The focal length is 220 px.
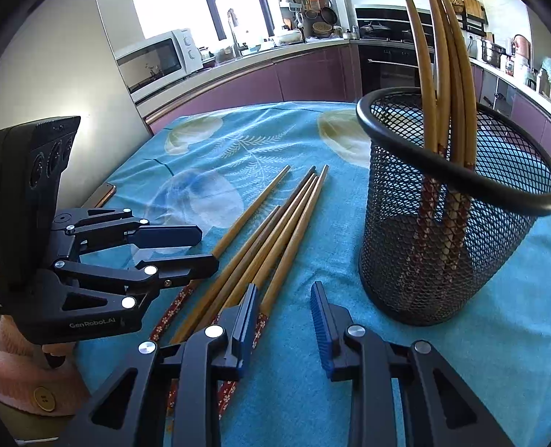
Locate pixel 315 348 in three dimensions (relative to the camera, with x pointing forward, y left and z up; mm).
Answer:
(103, -21, -65)

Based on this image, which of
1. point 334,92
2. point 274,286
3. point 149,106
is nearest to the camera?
point 274,286

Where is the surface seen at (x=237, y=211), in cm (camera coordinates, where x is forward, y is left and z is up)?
(19.0, 3.3, 1.0)

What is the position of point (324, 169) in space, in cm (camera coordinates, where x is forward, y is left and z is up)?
(19.6, -4.4, 5.0)

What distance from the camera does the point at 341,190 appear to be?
0.179 metres

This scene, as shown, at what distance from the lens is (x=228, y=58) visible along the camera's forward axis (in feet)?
3.857

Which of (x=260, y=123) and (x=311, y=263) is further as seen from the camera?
(x=260, y=123)

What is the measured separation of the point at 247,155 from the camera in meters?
0.253

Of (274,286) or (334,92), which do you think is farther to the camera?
(334,92)

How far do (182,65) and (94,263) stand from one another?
902 millimetres

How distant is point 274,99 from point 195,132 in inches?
31.97

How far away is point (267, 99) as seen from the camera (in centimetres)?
96.5

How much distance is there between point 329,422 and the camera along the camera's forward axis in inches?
2.87

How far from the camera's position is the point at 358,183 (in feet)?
0.590

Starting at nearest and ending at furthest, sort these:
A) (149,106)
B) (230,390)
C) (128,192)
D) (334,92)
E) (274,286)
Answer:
1. (230,390)
2. (274,286)
3. (128,192)
4. (149,106)
5. (334,92)

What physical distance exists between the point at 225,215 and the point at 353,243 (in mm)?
108

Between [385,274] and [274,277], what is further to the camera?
[274,277]

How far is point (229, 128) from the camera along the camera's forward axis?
0.319 meters

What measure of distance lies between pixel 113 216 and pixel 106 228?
0.023m

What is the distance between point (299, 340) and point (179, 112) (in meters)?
0.740

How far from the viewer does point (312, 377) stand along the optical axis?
0.302 ft

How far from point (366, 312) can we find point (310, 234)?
0.222 ft

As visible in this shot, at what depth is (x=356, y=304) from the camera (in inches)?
4.49
